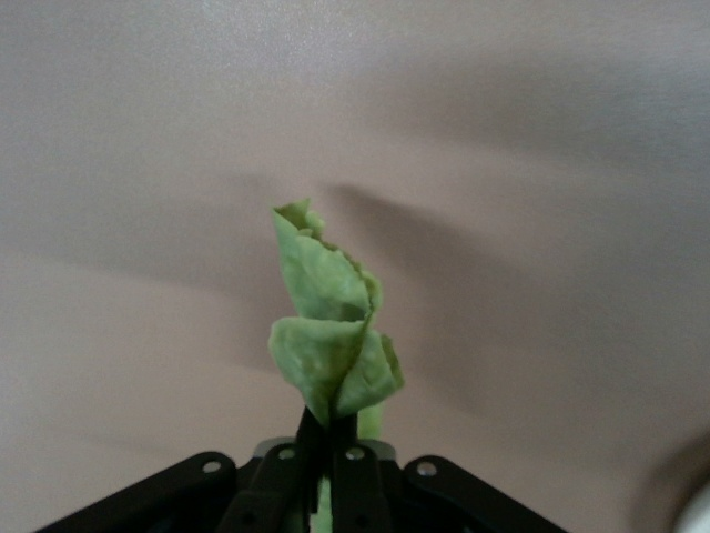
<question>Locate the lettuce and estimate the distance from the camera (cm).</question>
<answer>column 327, row 333, 13.5 cm</answer>
